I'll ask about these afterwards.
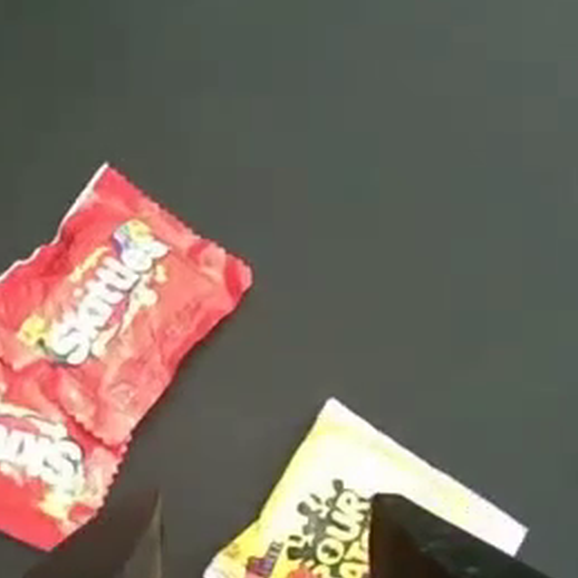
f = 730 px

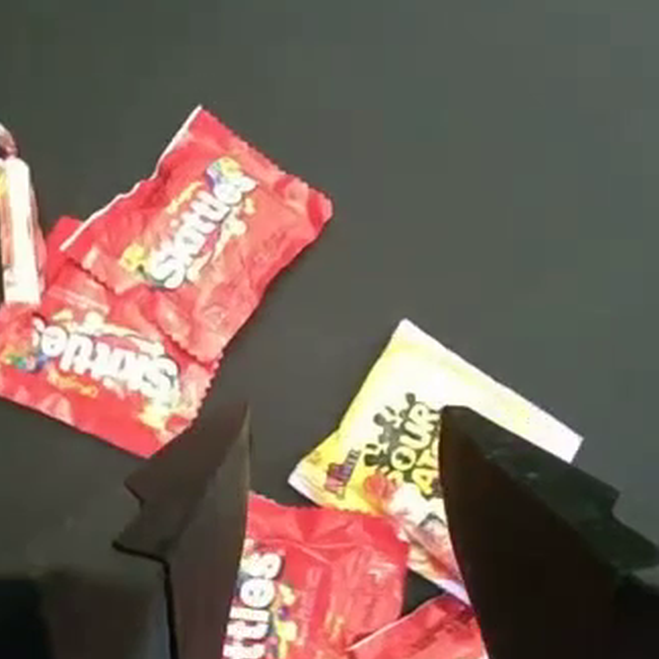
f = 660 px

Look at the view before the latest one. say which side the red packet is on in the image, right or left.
Left
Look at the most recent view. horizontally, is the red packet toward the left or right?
Left
